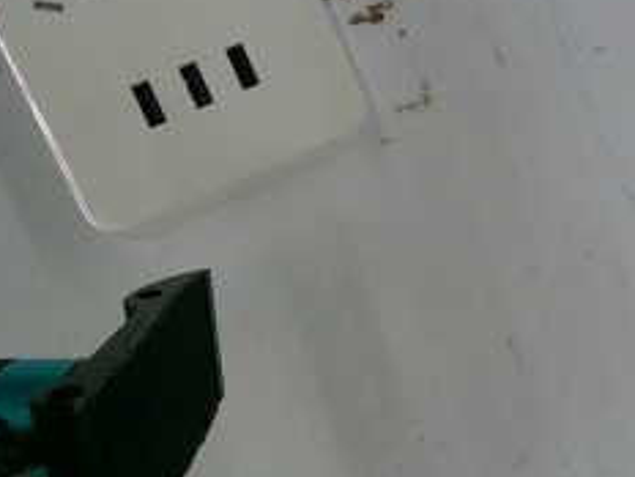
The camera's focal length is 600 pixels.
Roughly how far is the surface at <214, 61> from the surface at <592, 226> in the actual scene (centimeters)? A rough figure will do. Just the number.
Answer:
14
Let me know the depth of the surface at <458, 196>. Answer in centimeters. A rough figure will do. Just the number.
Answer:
20
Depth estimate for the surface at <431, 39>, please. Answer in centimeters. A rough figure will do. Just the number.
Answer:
21
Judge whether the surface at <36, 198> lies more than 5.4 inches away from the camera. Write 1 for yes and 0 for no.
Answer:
1
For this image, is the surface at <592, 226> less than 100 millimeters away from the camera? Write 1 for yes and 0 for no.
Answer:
0
